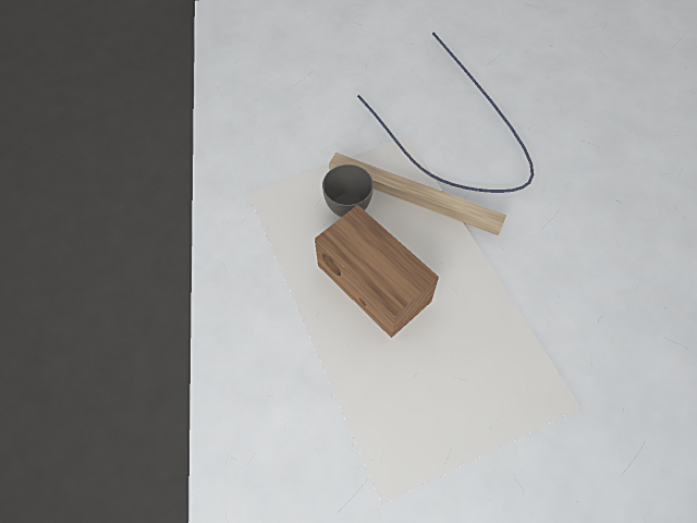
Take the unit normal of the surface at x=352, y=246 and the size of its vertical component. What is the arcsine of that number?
90°

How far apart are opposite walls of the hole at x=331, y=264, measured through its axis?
3.4cm

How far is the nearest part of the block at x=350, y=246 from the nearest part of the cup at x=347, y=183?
1.3cm

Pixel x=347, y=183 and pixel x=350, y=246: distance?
13.8cm

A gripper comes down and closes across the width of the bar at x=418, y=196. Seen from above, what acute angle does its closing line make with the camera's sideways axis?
63°

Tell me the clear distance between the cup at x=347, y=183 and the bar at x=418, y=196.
1.1cm

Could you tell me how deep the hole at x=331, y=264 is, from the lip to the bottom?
0.9cm

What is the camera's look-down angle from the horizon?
62°

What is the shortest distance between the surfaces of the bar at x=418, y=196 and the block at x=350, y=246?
7.5cm

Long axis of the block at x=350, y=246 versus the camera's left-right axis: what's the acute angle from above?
47°

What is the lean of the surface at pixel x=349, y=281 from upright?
0°

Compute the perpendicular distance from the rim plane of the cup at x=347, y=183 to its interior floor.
4.7cm

